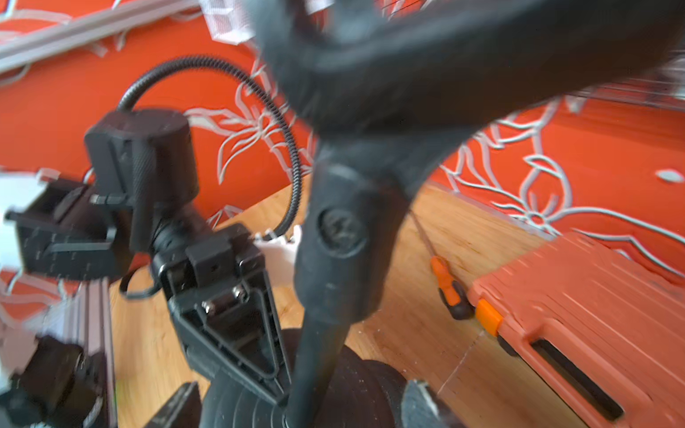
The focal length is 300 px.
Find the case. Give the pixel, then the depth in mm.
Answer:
[603, 328], 375 mm

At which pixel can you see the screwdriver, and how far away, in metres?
[448, 286], 0.472 metres

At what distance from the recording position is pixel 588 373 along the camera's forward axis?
14.23 inches

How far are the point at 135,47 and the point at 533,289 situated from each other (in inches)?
29.30

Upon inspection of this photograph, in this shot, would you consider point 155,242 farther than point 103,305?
No

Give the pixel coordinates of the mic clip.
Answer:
(417, 50)

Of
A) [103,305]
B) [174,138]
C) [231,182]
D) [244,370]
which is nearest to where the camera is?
[244,370]

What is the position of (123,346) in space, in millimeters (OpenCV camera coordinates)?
(-400, 225, 488)

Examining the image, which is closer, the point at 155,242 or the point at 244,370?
the point at 244,370

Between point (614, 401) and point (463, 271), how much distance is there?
22.0 centimetres

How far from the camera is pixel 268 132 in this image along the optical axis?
767 millimetres

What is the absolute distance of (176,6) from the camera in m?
0.524

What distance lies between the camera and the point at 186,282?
7.27 inches

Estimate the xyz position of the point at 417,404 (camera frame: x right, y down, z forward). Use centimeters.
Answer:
(2.1, 5.0, 8.6)

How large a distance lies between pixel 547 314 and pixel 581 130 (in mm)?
261

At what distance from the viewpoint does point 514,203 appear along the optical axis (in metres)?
0.615

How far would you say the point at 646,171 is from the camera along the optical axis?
0.451 metres

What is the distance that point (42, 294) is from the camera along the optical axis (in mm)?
569

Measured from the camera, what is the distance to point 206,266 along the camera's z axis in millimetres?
183

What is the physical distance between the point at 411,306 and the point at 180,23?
642mm
